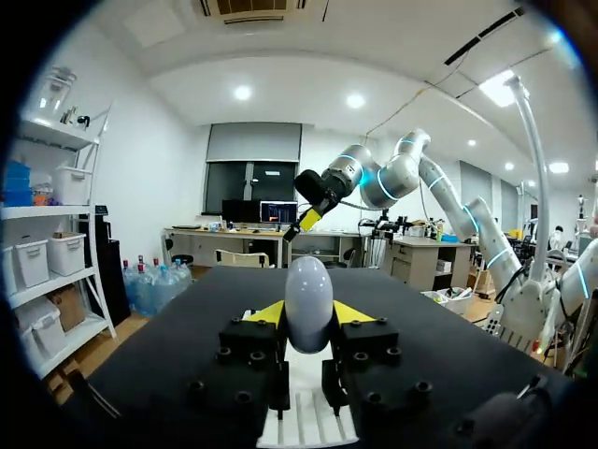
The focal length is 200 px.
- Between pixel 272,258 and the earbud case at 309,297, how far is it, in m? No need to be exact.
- 2.5 metres
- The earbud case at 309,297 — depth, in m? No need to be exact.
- 0.1 metres
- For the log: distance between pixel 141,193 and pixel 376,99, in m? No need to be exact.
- 3.0 metres
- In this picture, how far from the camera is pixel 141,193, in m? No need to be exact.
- 1.6 metres
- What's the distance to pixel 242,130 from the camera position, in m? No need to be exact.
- 2.8 metres
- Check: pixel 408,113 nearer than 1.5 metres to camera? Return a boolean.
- False
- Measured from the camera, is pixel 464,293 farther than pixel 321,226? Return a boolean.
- False
